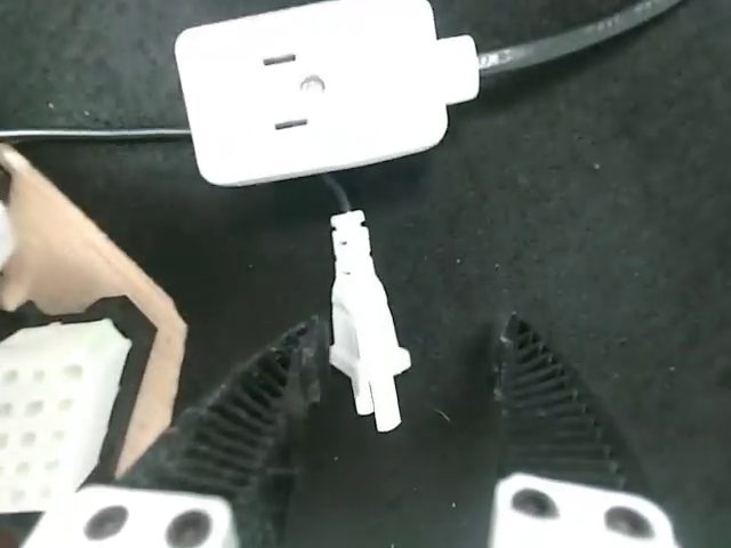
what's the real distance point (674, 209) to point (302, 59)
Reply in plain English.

The distance from point (674, 209) to point (302, 59) is 9.5 cm.

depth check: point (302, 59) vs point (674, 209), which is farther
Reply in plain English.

Looking at point (302, 59) and point (674, 209), the one further back is point (674, 209).

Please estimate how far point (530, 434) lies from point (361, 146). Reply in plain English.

From point (530, 434) to point (361, 146) it is 6.3 cm.

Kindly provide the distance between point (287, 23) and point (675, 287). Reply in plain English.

distance from point (287, 23) to point (675, 287) is roughly 11.3 cm

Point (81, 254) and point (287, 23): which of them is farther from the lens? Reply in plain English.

Between point (81, 254) and point (287, 23), the greater distance from the camera belongs to point (81, 254).

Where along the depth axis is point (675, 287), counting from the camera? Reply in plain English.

From where the picture was taken, point (675, 287) is about 13.3 cm away.

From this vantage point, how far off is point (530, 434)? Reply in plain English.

The distance from the camera to point (530, 434) comes out to 9.0 cm.

